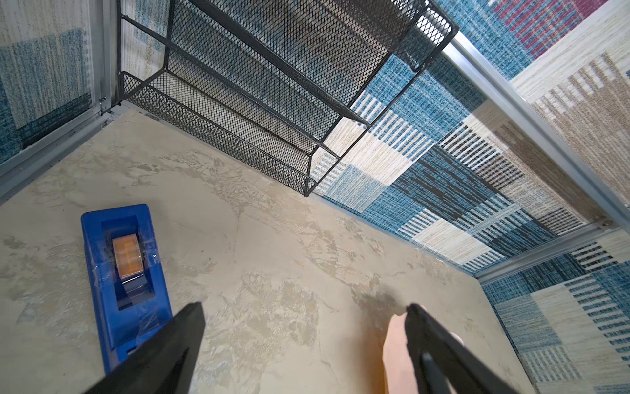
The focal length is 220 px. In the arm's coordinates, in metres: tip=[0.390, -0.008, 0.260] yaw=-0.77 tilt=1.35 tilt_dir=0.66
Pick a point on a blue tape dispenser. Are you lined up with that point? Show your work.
Blue tape dispenser: at (126, 272)
Where the gripper would land if it went straight down: below the picture
Offset right in the picture ≈ -0.097 m
Offset up in the picture ≈ 0.080 m
Picture right, in the arm's axes = (cos(yaw), sin(yaw)) = (cos(-0.77), sin(-0.77)) = (0.718, -0.696)
Picture up, in the arm's axes = (-sin(yaw), cos(yaw)) = (0.696, 0.718)
Move = offset right × picture right + offset up × picture up = -0.097 × (0.718, -0.696) + 0.080 × (0.696, 0.718) = (-0.014, 0.125) m
Target = tip + move = (0.390, -0.008) + (-0.014, 0.125) = (0.376, 0.117) m
Distance to move = √((-0.014)² + 0.125²) = 0.126 m
Lined up (within 0.02 m)? 0.126 ≥ 0.02, so no
